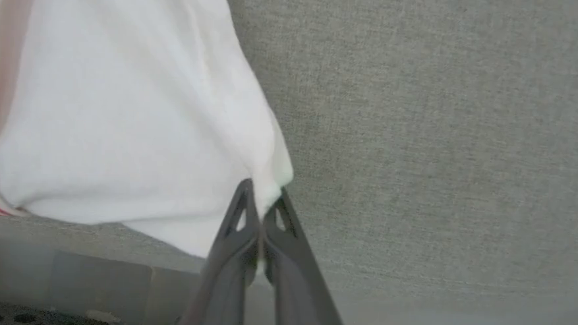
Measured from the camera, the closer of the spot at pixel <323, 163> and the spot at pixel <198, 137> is the spot at pixel <198, 137>.
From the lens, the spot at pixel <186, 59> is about 0.140 metres away.
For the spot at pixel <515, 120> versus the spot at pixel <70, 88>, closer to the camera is the spot at pixel <70, 88>.
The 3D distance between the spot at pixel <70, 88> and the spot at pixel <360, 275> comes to 0.166 metres.
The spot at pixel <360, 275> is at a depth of 0.166 metres.
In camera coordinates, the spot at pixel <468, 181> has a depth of 0.169 metres.
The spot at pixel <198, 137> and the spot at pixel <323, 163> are 0.063 metres apart.
